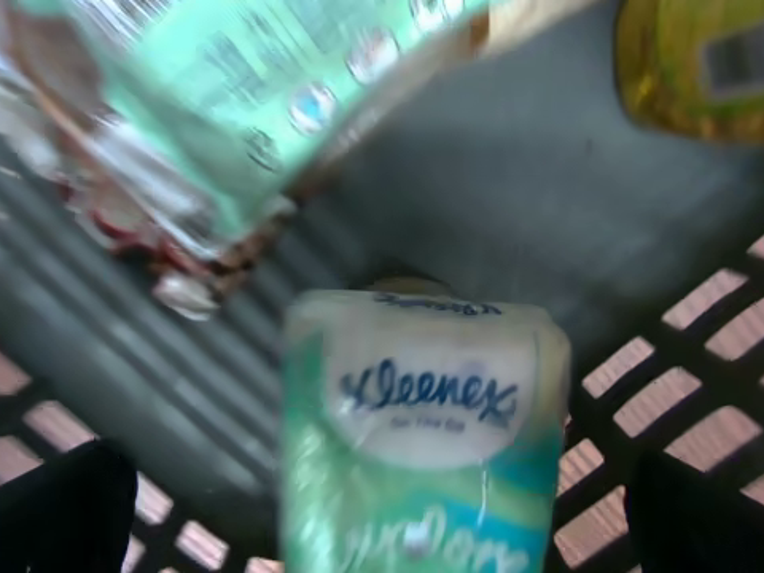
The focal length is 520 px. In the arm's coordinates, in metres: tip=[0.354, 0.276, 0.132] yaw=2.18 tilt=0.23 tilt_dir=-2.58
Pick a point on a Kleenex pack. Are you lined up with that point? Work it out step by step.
Kleenex pack: pixel (420, 430)
Spot straight below the gripper: (370, 470)
Offset right in the picture ≈ 0.009 m
Offset up in the picture ≈ 0.011 m
Picture right, in the arm's axes = (cos(yaw), sin(yaw)) = (cos(2.18), sin(2.18)) = (-0.572, 0.820)
Picture up, in the arm's axes = (-sin(yaw), cos(yaw)) = (-0.820, -0.572)
Move = offset right × picture right + offset up × picture up = 0.009 × (-0.572, 0.820) + 0.011 × (-0.820, -0.572) = (-0.014, 0.001) m
Goal = tip + move = (0.354, 0.276) + (-0.014, 0.001) = (0.340, 0.277) m
Length of the move = √((-0.014)² + 0.001²) = 0.014 m
Lined up (within 0.02 m)? 0.014 < 0.02, so yes
